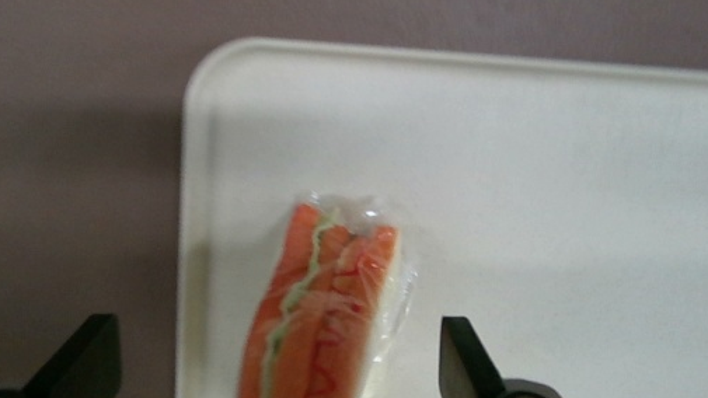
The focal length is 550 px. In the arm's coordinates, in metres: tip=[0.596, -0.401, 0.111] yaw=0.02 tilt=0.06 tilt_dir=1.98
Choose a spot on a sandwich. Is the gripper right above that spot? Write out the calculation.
Sandwich: at (321, 353)
Going straight down, the gripper lands at: (301, 245)
Offset right in the picture ≈ 0.011 m
Offset up in the picture ≈ -0.024 m
Picture right, in the arm's axes = (cos(yaw), sin(yaw)) = (cos(0.02), sin(0.02)) = (1.000, 0.020)
Picture up, in the arm's axes = (-sin(yaw), cos(yaw)) = (-0.020, 1.000)
Move = offset right · picture right + offset up · picture up = 0.011 · (1.000, 0.020) + (-0.024) · (-0.020, 1.000) = (0.011, -0.024) m
Target = tip + move = (0.596, -0.401) + (0.011, -0.024) = (0.607, -0.425) m
Length of the move = √(0.011² + (-0.024)²) = 0.026 m
Lined up (within 0.02 m)? 0.026 ≥ 0.02, so no
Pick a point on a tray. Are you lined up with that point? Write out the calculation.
Tray: at (574, 213)
Going straight down, the gripper lands at: (301, 245)
Offset right in the picture ≈ 0.132 m
Offset up in the picture ≈ 0.009 m
Picture right, in the arm's axes = (cos(yaw), sin(yaw)) = (cos(0.02), sin(0.02)) = (1.000, 0.020)
Picture up, in the arm's axes = (-sin(yaw), cos(yaw)) = (-0.020, 1.000)
Move = offset right · picture right + offset up · picture up = 0.132 · (1.000, 0.020) + 0.009 · (-0.020, 1.000) = (0.132, 0.012) m
Target = tip + move = (0.596, -0.401) + (0.132, 0.012) = (0.728, -0.389) m
Length of the move = √(0.132² + 0.012²) = 0.133 m
Lined up (within 0.02 m)? 0.133 ≥ 0.02, so no
